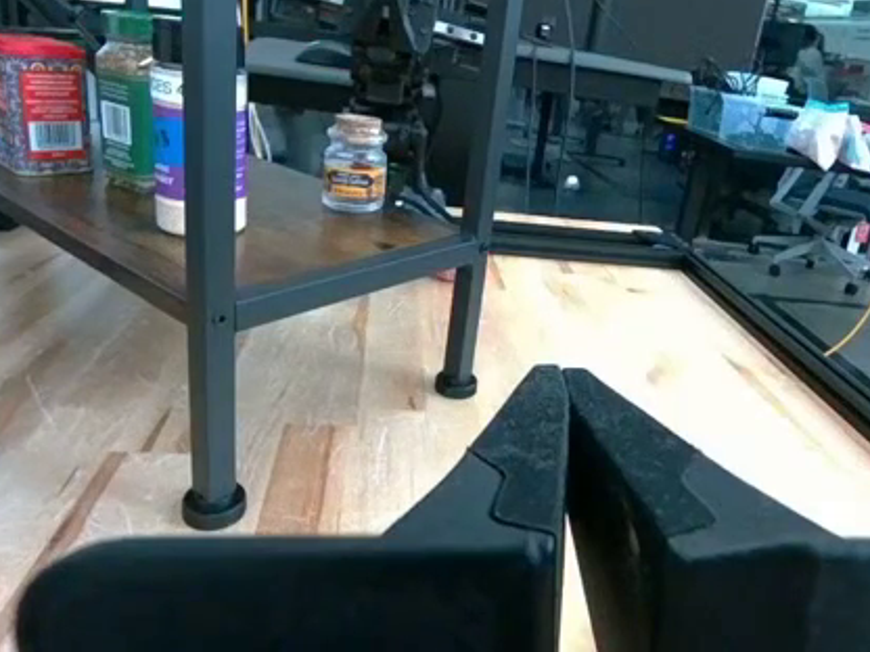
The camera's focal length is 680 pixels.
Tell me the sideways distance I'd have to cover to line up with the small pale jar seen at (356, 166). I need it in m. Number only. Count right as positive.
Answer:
-0.108
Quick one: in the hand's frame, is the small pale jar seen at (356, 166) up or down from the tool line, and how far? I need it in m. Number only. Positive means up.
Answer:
-0.033
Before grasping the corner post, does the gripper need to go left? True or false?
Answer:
True.
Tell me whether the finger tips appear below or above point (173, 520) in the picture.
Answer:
Above.
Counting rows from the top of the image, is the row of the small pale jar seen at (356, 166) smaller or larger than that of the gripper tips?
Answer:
Smaller.
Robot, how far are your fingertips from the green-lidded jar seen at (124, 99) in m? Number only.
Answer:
0.413
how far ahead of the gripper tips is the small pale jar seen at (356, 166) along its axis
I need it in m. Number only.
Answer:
0.355
